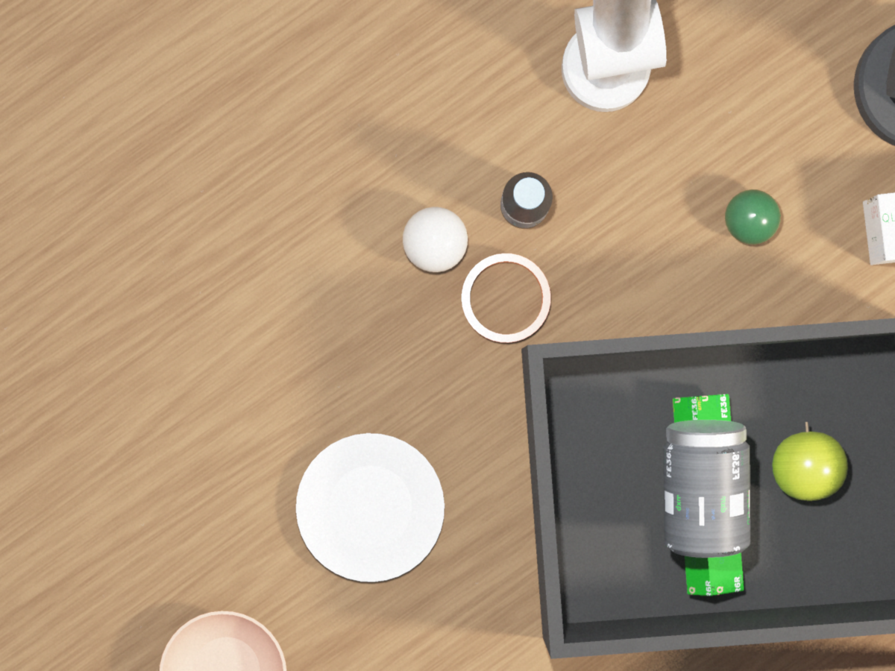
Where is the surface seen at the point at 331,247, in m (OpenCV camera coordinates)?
(-0.121, -0.092, 2.169)

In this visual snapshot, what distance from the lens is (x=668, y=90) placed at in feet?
7.131

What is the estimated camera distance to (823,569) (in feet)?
7.076

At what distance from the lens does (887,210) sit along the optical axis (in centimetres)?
209.2

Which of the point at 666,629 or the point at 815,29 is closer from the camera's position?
the point at 666,629

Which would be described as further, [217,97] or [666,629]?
[217,97]

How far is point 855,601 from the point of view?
7.073 ft

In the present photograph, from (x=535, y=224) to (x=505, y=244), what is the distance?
45 mm

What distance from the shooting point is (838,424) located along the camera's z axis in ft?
7.090

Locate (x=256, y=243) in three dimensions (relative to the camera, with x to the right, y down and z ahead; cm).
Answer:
(-19.8, -9.6, 216.9)

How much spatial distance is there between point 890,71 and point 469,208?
44.9 cm

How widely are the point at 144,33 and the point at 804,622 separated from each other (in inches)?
35.49

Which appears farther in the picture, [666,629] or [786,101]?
[786,101]

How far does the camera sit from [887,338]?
7.098 ft

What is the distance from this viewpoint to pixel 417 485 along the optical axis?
84.74 inches

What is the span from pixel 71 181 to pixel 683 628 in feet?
2.546

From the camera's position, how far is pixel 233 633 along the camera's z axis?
2150mm
